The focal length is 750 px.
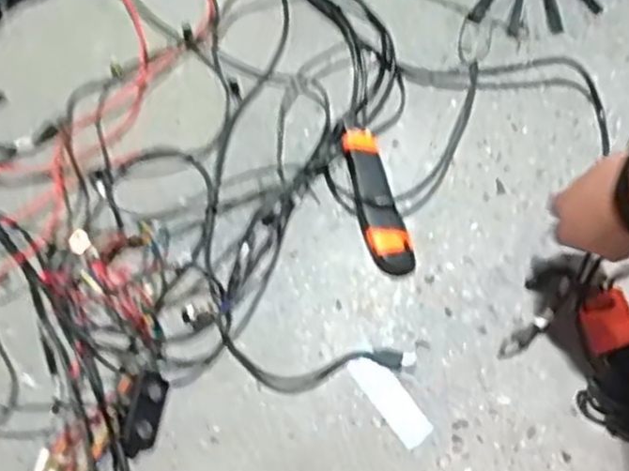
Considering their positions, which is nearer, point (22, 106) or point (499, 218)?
point (499, 218)

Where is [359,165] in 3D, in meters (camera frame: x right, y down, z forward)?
(0.045, -0.067, 0.736)

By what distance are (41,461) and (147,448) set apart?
8.7 cm

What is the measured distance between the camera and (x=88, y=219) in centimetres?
74.5

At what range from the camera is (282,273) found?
72.6cm

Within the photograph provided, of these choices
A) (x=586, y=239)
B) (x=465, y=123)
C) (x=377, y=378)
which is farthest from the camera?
(x=465, y=123)

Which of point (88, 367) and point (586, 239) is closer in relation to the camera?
point (586, 239)

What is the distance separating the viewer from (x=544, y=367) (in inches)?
26.65

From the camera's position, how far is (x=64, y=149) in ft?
2.540

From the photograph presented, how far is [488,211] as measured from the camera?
28.74 inches

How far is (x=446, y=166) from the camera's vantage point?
742mm

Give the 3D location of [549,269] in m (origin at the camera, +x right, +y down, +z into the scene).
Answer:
(0.225, 0.033, 0.695)

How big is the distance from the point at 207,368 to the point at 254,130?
239 millimetres

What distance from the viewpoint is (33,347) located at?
720 millimetres

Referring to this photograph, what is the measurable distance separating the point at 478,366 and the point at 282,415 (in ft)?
0.611

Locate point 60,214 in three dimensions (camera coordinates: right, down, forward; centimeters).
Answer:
(-23.8, -1.9, 74.9)

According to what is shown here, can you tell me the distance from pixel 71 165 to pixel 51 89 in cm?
9.2

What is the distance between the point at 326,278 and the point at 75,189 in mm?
257

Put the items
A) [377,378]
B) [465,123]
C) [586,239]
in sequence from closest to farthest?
[586,239] → [377,378] → [465,123]

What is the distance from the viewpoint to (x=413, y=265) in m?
0.711

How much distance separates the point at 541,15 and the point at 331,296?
370 millimetres

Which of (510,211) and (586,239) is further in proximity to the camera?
(510,211)

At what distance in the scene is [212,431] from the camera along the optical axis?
0.684 m
